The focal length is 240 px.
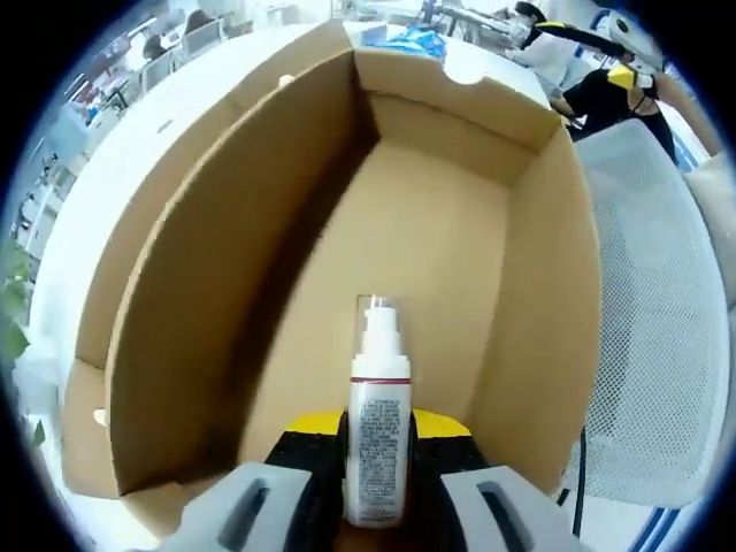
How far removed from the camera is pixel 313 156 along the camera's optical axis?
134 mm

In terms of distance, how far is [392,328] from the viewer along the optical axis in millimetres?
113

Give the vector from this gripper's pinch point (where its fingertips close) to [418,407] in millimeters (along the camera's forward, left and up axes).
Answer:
(8, -25, -14)

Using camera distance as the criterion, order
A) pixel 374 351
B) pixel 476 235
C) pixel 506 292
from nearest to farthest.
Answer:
pixel 374 351, pixel 506 292, pixel 476 235

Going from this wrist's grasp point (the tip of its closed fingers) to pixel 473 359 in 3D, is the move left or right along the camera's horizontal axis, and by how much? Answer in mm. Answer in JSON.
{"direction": "right", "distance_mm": 62}

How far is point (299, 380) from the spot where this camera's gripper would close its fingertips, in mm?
44

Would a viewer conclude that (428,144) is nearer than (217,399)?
No

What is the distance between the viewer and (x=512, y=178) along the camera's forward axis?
0.17 m

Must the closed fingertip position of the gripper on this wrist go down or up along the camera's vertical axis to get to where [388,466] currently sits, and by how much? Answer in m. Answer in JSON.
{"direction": "down", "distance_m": 0.020}

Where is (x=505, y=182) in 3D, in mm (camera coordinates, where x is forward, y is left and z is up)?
(173, -110, 102)

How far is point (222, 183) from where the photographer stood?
0.246ft

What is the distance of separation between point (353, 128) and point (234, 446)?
254mm

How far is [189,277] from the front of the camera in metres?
0.07

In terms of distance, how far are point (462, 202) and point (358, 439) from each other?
0.569 ft

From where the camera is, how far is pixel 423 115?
14.3 cm

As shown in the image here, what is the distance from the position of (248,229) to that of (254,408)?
4.09 inches

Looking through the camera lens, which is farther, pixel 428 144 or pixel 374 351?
pixel 428 144

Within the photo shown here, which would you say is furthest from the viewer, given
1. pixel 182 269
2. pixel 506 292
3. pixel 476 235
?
pixel 476 235

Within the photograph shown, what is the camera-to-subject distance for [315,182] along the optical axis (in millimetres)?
152

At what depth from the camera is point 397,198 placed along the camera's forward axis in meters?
0.16

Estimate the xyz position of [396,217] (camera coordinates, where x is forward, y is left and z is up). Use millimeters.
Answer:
(160, -12, 56)

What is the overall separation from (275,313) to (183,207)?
88 millimetres

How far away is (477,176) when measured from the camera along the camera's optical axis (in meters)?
0.18

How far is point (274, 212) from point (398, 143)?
131 mm

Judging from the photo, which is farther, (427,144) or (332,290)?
(427,144)

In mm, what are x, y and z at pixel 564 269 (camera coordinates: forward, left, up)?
(87, -85, 14)

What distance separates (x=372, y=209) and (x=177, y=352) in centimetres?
14.5
